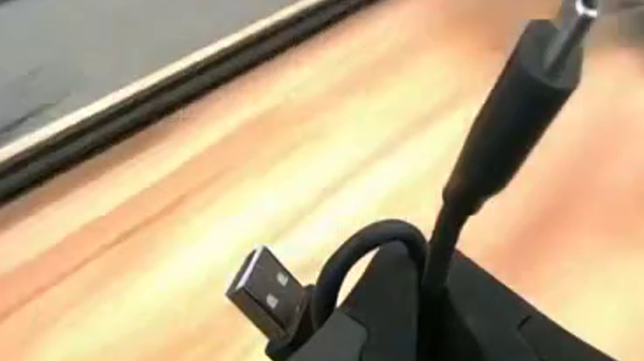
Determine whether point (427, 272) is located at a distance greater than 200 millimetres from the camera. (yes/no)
No.
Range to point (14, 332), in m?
Roughly 0.356 metres.
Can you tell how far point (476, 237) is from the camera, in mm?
Roughly 455 millimetres.
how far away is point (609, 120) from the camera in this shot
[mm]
Roughly 559 millimetres.
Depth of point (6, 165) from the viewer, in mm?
Roughly 395 millimetres.
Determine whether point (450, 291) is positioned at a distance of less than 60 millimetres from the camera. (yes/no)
No.
